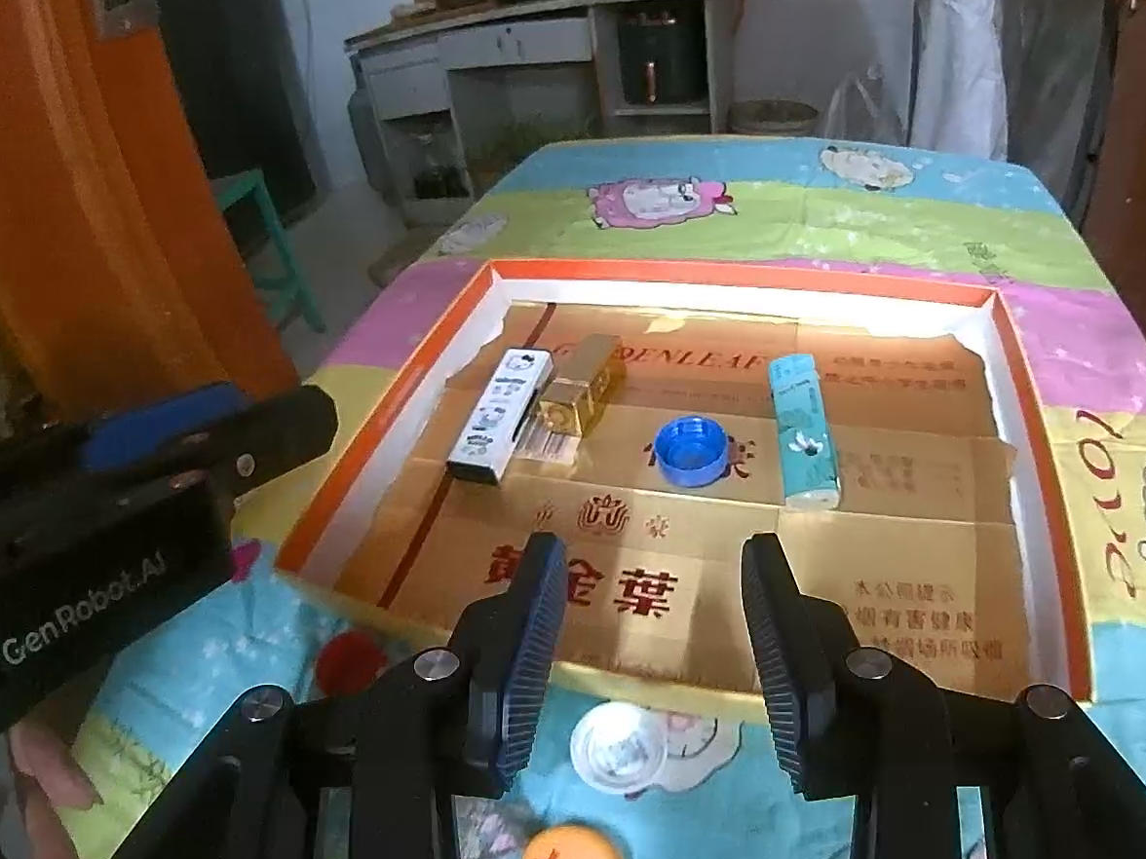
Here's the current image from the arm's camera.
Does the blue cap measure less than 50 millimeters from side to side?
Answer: Yes.
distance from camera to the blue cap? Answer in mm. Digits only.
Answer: 253
